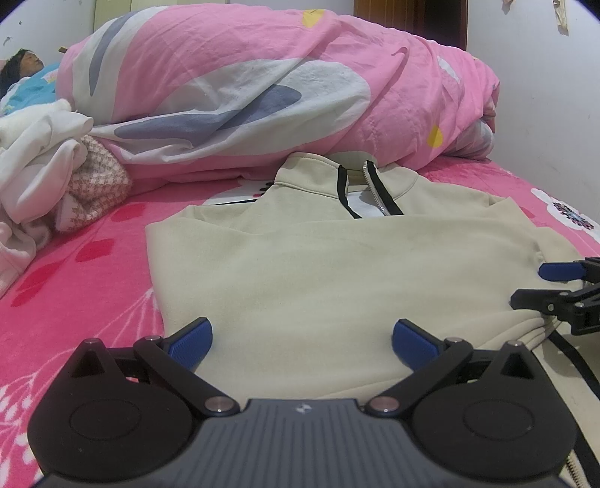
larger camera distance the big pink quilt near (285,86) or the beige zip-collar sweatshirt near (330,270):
the big pink quilt
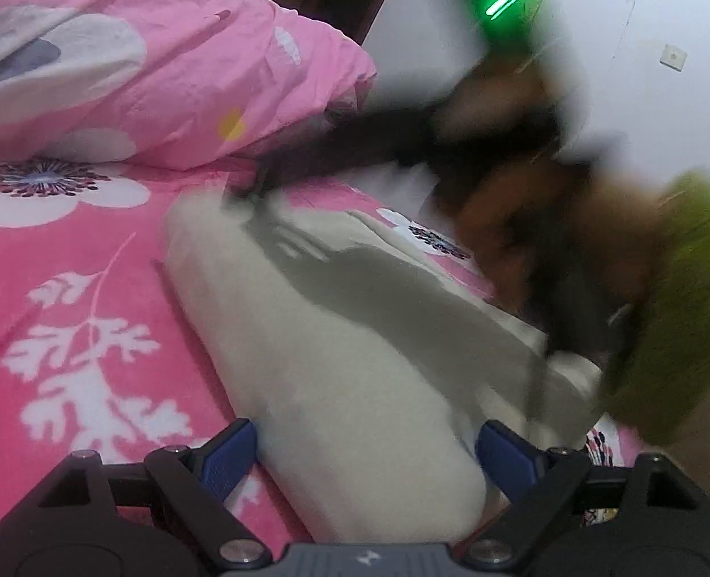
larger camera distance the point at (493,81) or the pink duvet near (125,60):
the pink duvet near (125,60)
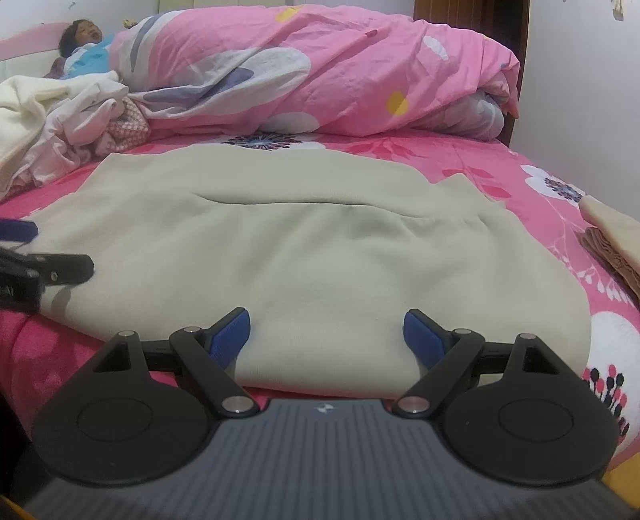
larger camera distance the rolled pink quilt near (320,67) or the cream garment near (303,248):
the rolled pink quilt
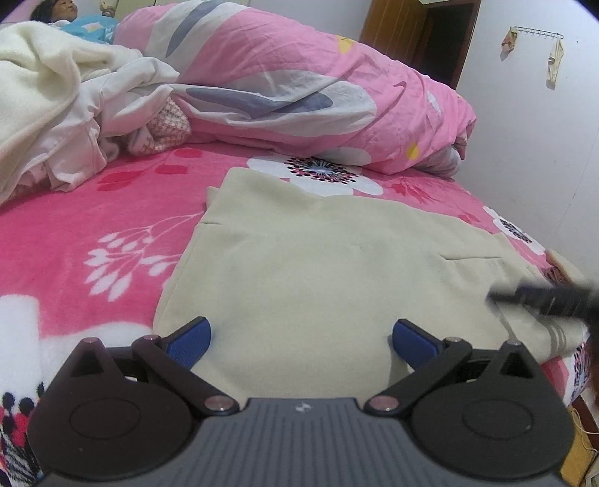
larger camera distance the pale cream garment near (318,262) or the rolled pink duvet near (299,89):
the rolled pink duvet
